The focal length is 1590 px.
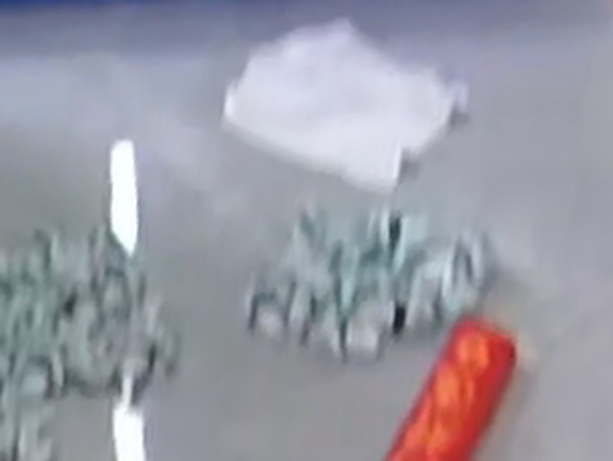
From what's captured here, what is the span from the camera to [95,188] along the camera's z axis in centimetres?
51.6

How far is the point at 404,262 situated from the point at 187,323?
6.6 cm

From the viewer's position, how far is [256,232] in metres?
0.493

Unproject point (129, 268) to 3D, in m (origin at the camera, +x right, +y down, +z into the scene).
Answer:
(-0.053, 0.012, 0.477)

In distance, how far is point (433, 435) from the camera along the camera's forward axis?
0.422 meters

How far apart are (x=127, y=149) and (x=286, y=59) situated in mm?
70

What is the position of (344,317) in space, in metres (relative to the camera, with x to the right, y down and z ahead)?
(0.011, 0.024, 0.458)

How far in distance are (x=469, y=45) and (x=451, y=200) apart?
80 millimetres

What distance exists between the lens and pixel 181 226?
0.497 meters

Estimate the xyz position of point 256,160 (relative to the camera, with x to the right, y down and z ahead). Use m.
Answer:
(-0.016, -0.023, 0.524)

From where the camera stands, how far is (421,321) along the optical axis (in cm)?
45.9

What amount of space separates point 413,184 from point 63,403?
0.140 metres

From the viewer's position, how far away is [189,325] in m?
0.459

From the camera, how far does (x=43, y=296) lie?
466mm

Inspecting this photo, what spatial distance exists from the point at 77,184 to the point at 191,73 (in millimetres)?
64

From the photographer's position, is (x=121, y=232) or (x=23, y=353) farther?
(x=121, y=232)

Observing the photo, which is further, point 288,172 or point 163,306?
point 288,172

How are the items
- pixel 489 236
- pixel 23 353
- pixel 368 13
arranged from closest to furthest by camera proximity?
pixel 23 353 < pixel 489 236 < pixel 368 13

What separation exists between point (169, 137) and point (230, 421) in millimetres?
125

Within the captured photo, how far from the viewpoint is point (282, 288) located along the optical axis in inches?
18.44

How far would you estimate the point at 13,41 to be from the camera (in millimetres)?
584

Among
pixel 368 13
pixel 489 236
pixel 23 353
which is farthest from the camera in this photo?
pixel 368 13
